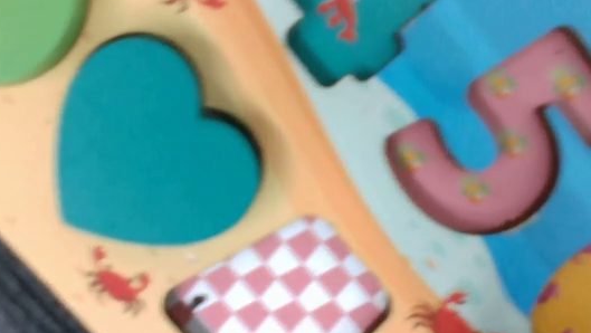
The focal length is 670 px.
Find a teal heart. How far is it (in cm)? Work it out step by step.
Position in the image: (158, 171)
Edges: (159, 39), (159, 244)
Span in the image = 244 - 39 = 205 px
Physical span ≈ 3.4 cm
Depth = focal length · physical span / span in the image = 670 · 3.4 / 205 = 11.1 cm
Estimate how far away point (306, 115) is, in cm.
11.6
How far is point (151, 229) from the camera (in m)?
0.117
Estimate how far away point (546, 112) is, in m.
0.117
